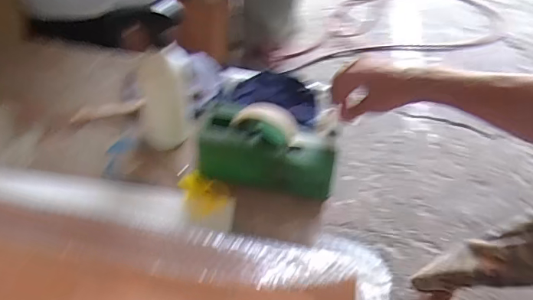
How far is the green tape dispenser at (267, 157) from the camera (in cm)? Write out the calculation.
Opposite edges: (198, 137), (335, 162)
Real size ≈ 19.9 cm
Size in pixels = √((335 − 198)² + (162 − 137)²) = 139 px
Focal length ≈ 430 px
Depth = focal length × real size / size in pixels = 430 × 19.9 / 139 = 61.6 cm
